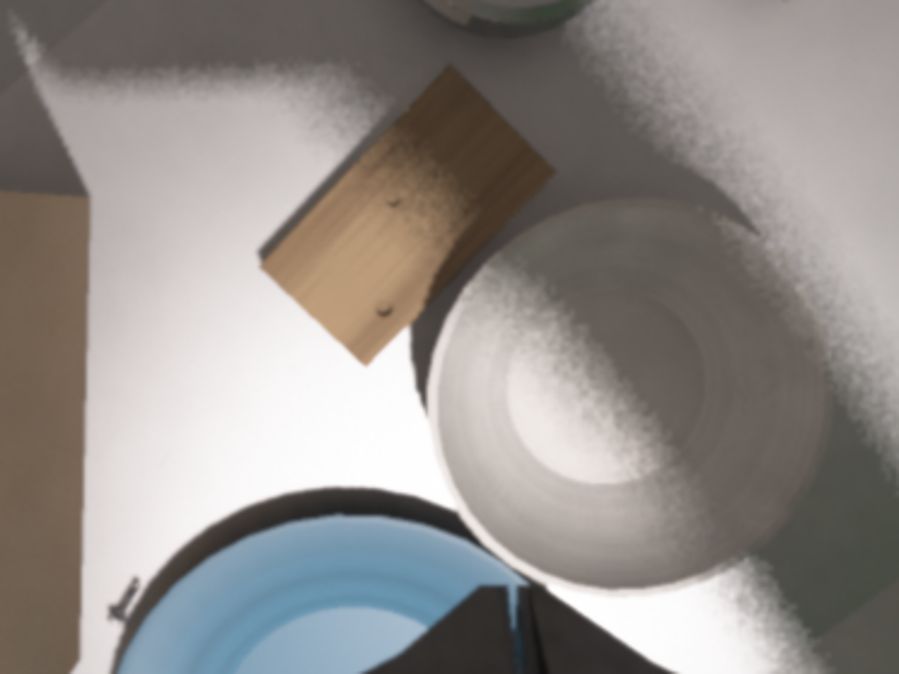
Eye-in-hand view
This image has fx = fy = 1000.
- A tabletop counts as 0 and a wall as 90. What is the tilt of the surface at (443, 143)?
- 0°
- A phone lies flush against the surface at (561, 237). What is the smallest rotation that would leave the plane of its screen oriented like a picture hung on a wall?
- 31°
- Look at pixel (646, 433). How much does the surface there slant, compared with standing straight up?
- 90°
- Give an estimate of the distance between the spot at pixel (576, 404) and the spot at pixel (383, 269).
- 3 inches
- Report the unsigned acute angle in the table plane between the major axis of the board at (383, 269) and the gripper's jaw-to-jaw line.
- 46°
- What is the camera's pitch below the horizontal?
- 82°
